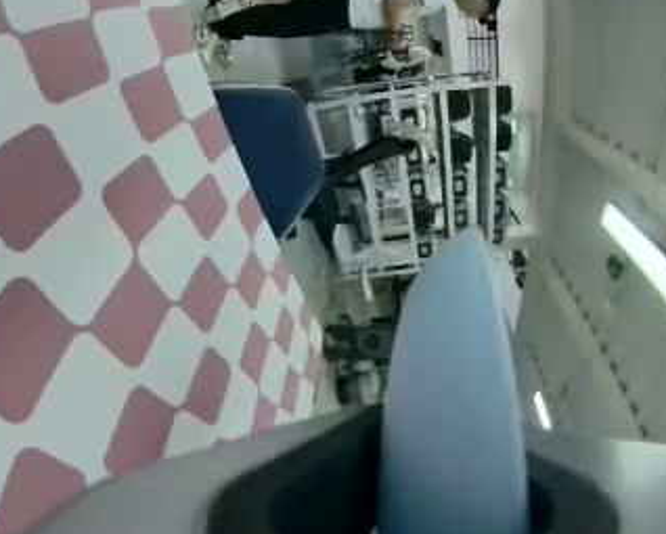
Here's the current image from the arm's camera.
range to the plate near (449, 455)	7.1 cm
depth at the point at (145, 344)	30.7 cm
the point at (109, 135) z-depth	27.8 cm
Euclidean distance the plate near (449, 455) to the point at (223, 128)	51.6 cm
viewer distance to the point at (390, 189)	385.6 cm
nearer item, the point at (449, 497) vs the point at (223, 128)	The point at (449, 497)
